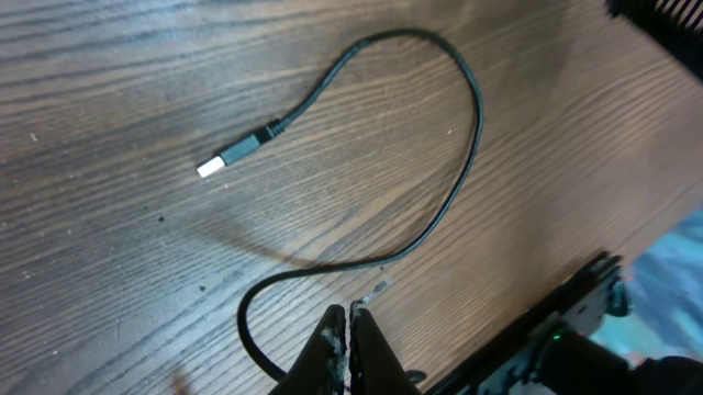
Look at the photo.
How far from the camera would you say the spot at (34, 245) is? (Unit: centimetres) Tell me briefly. The camera sees the spot at (34, 245) at a depth of 15.4 centimetres.
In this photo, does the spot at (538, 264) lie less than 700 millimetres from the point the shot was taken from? yes
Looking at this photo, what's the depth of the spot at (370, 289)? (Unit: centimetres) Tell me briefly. The z-distance from the camera to the spot at (370, 289) is 25.6 centimetres.
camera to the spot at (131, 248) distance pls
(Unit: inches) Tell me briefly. The camera sees the spot at (131, 248) at a depth of 6.8 inches.
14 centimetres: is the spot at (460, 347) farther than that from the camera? yes
